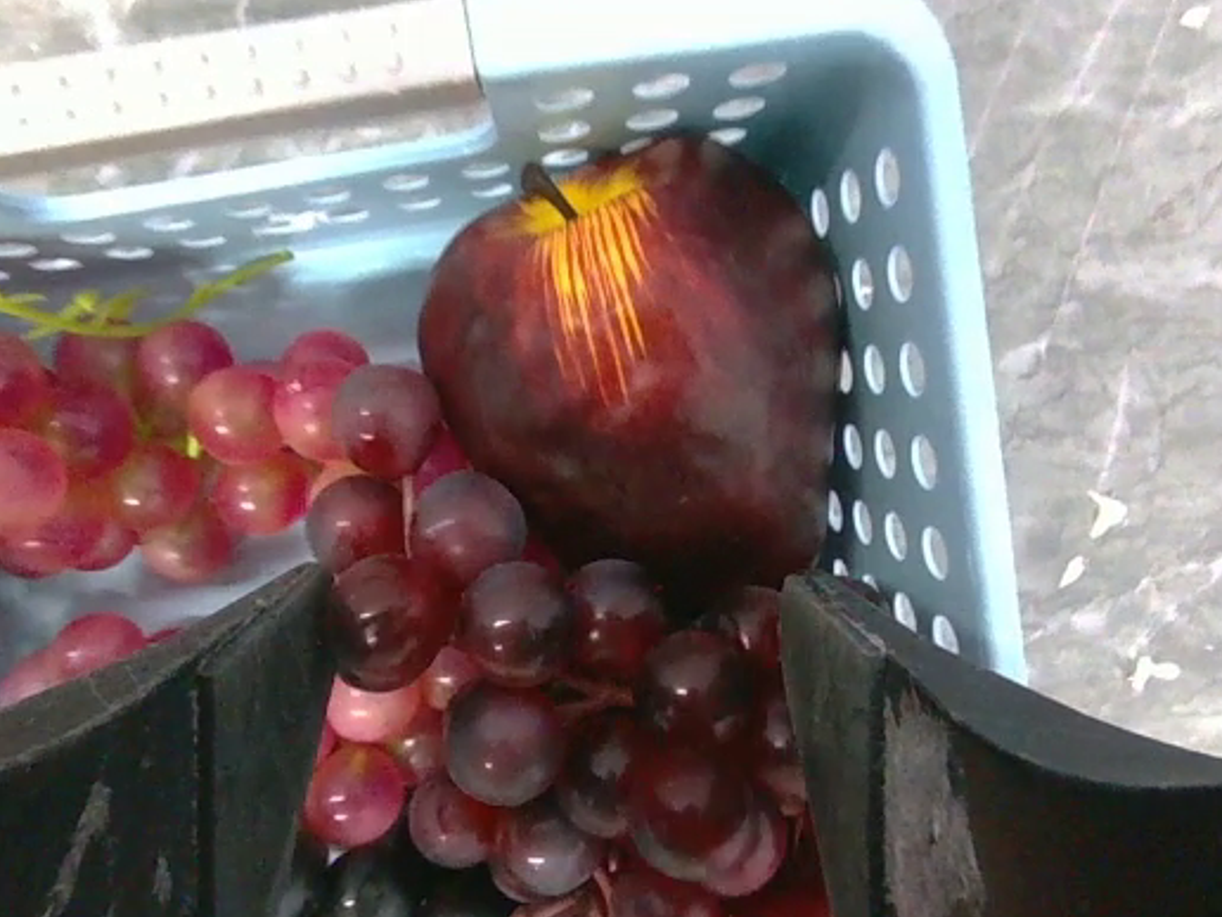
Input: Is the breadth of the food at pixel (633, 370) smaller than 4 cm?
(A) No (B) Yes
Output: A
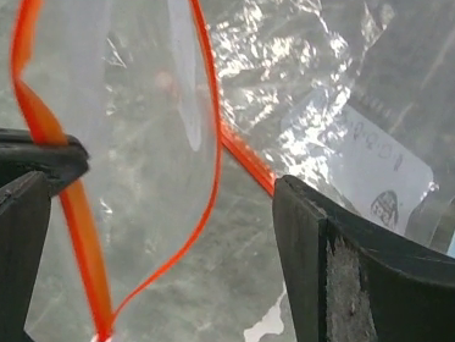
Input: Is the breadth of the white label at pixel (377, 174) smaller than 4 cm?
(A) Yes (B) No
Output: B
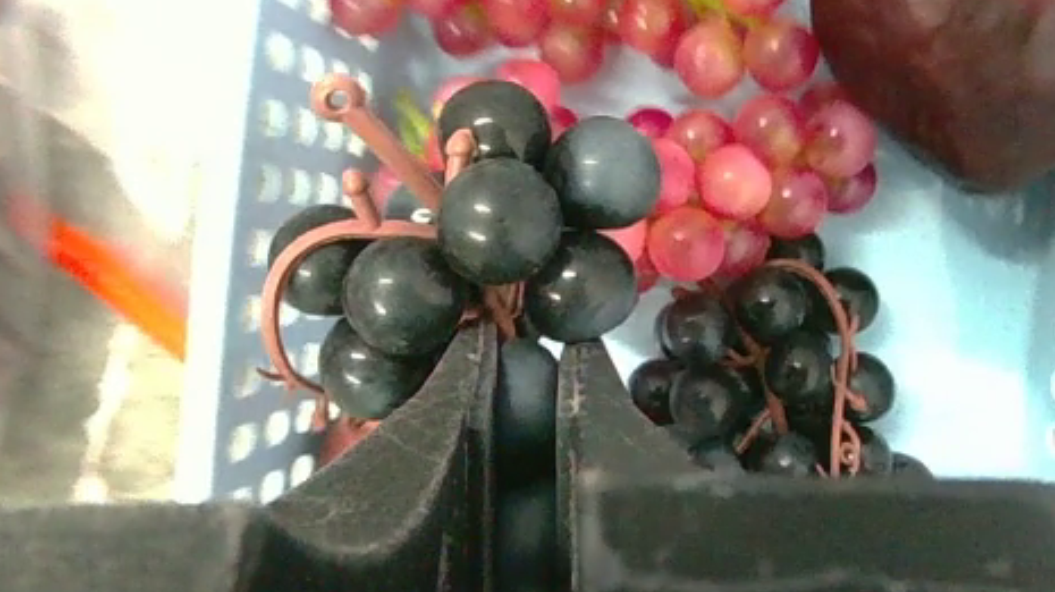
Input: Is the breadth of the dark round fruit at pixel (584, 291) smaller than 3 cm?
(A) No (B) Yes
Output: B
